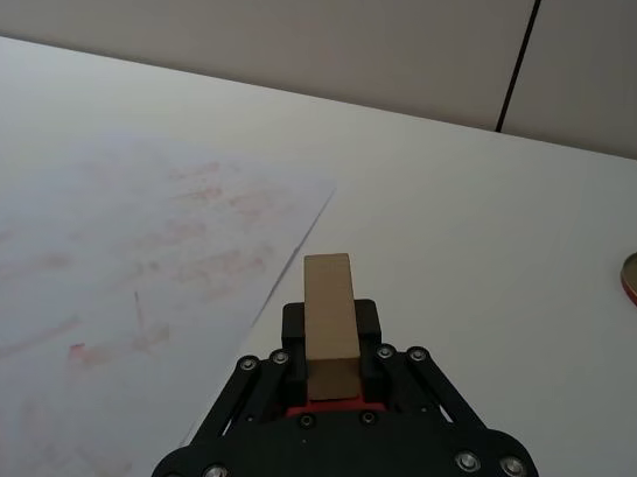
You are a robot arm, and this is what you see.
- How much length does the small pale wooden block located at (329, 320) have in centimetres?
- 5.3cm
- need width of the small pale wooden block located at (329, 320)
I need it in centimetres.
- 1.8cm
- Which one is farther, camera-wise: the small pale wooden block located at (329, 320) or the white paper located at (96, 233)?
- the white paper
